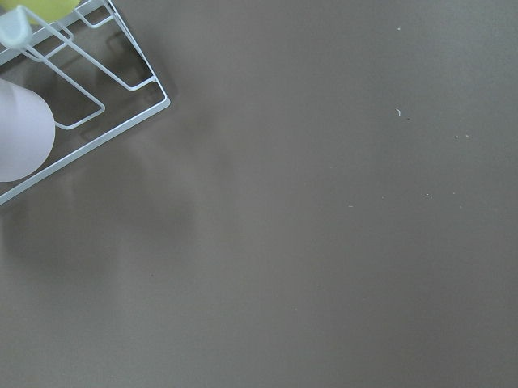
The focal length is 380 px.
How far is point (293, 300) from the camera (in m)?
0.353
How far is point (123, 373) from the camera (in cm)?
34.9
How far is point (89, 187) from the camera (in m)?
0.367
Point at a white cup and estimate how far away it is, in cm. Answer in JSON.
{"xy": [27, 129], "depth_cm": 26.6}
